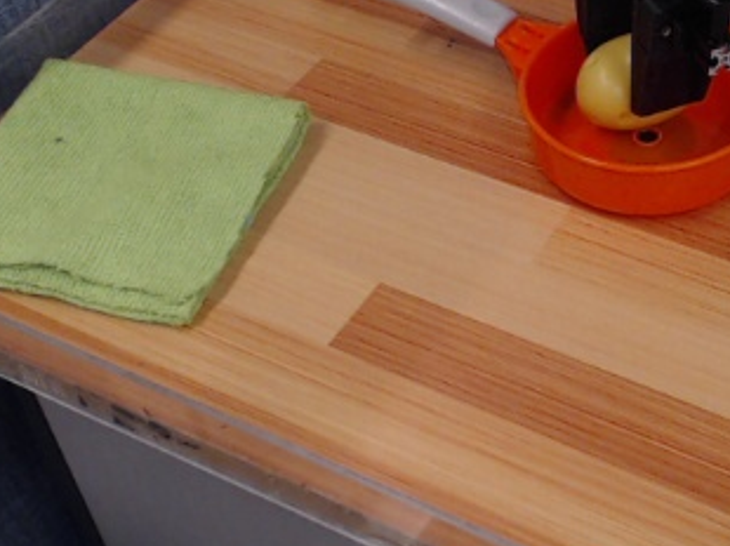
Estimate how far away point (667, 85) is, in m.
0.477
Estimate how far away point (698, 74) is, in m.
0.479
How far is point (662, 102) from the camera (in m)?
0.481
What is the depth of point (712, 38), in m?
0.439
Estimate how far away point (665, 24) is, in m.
0.445
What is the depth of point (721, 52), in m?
0.440
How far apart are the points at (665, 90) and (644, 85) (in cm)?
1.0
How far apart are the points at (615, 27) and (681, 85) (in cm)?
4.5
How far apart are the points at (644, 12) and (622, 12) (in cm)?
5.7
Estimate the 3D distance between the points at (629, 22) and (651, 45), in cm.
6.0
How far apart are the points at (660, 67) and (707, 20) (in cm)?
2.2
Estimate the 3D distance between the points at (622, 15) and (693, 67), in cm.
4.5
